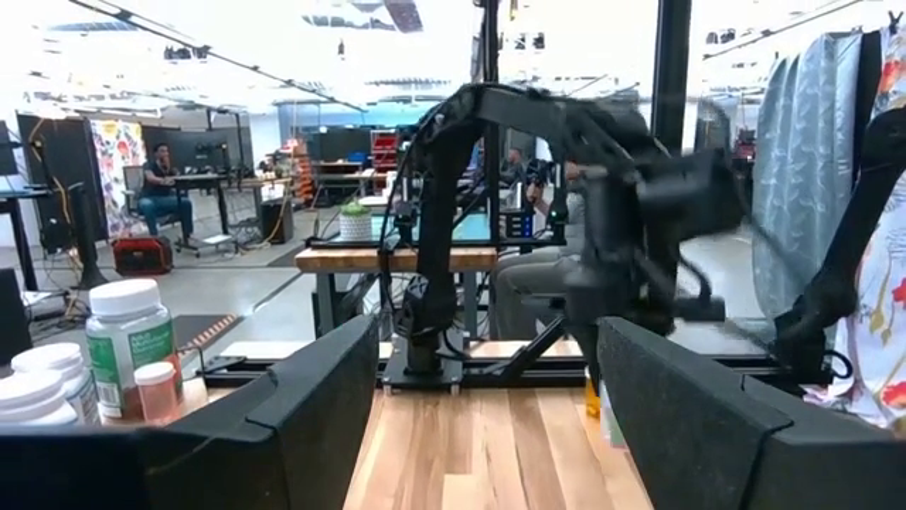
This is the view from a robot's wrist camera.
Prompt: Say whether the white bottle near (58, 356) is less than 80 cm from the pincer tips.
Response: Yes.

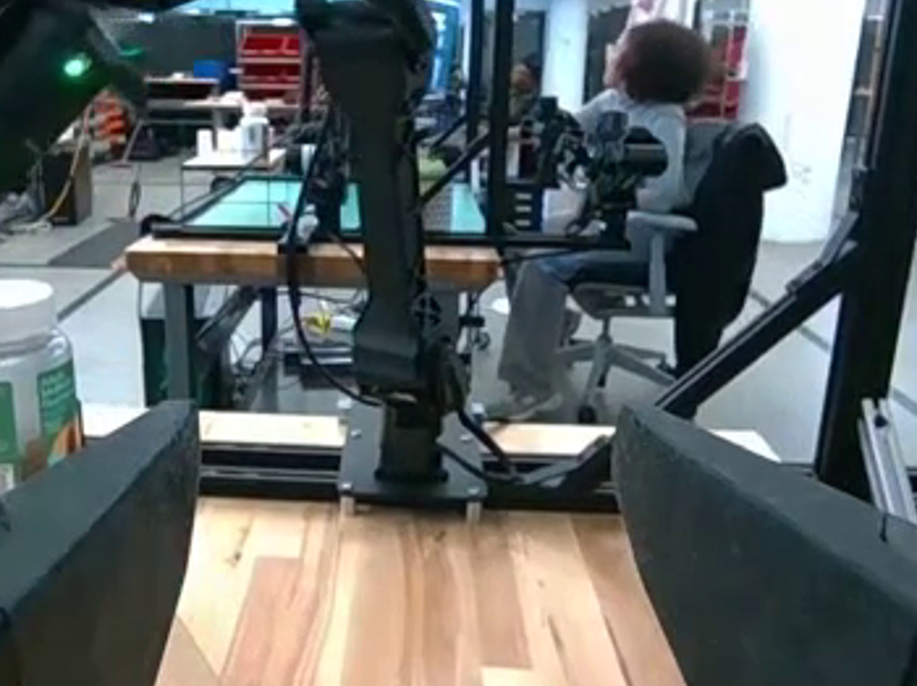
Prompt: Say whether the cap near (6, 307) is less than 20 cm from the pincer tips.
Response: No.

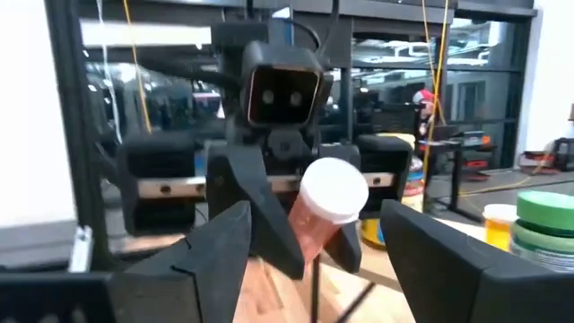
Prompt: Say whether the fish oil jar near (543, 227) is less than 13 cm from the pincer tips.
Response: No.

